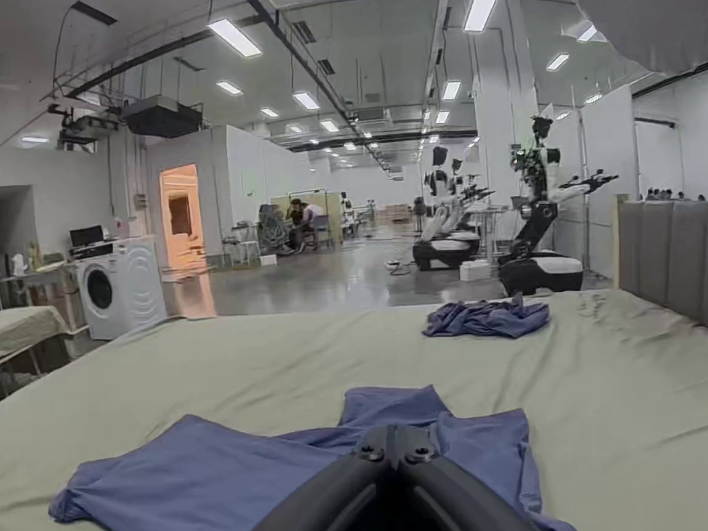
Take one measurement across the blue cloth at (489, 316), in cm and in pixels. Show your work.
True size ≈ 34.7 cm
Endpoints: (428, 316), (548, 316)
Size in pixels = 548 − 428 = 120 px
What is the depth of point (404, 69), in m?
7.42
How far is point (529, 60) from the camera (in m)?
5.38
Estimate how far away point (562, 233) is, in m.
4.02
